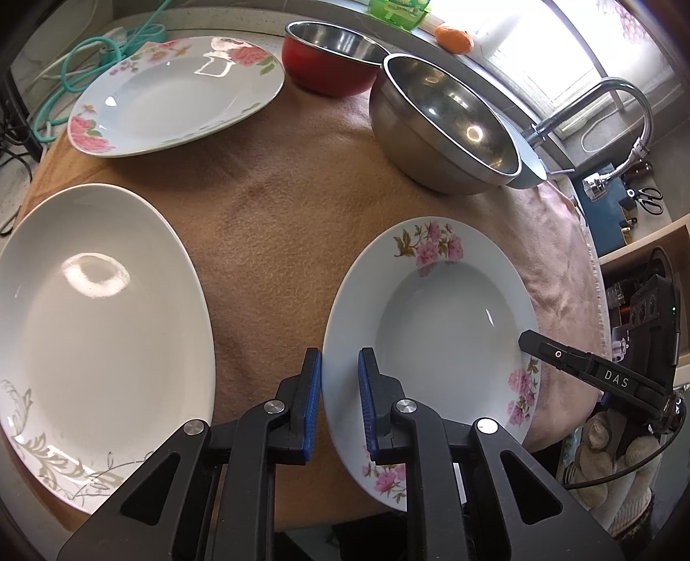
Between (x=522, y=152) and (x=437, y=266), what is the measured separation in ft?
0.835

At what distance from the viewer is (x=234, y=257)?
14.2cm

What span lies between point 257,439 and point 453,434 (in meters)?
0.058

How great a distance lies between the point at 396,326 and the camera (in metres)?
0.153

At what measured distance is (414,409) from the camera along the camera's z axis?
75mm

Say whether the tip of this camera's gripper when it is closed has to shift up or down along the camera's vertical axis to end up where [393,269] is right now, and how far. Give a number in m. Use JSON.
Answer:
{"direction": "up", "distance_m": 0.045}

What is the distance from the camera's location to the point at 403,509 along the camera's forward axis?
0.107 metres

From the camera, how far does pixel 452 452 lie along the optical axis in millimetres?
63

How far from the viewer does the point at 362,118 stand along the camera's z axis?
0.216 meters

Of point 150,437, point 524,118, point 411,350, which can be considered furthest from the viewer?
point 524,118

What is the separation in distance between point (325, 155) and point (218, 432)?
18.7 centimetres

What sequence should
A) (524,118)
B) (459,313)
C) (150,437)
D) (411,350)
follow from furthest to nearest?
1. (524,118)
2. (459,313)
3. (411,350)
4. (150,437)

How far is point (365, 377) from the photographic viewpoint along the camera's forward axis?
0.321 ft

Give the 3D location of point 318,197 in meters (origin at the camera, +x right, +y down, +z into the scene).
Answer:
(-0.015, -0.061, 0.172)

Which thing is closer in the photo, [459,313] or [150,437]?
[150,437]

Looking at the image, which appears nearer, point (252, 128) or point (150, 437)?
point (150, 437)

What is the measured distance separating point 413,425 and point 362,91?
26.7 centimetres

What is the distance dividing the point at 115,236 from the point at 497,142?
31.1cm

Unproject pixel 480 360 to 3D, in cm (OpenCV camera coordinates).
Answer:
(10.6, 5.5, 17.5)

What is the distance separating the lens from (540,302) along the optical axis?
0.805ft

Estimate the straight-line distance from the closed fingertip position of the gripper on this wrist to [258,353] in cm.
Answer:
4.3

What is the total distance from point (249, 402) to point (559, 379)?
1.158 ft

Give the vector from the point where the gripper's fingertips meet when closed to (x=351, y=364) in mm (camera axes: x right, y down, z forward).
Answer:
(6, 2, -6)

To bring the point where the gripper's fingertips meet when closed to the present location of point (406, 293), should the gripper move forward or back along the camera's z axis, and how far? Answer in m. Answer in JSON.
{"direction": "forward", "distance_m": 0.027}

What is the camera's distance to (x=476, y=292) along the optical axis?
18.4cm

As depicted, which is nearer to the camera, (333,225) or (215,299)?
(215,299)

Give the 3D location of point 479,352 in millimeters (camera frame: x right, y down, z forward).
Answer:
(106, 49, 177)
